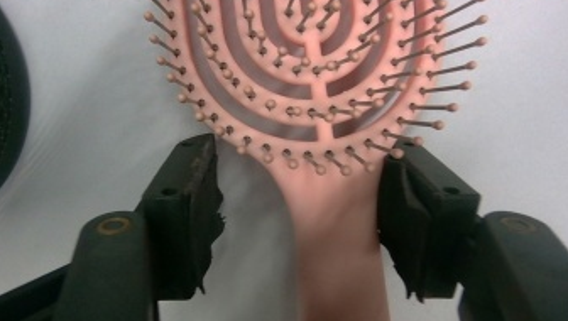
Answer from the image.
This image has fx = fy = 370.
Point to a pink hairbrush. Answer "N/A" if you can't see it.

(308,85)

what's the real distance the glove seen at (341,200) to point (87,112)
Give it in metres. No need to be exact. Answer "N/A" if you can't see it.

N/A

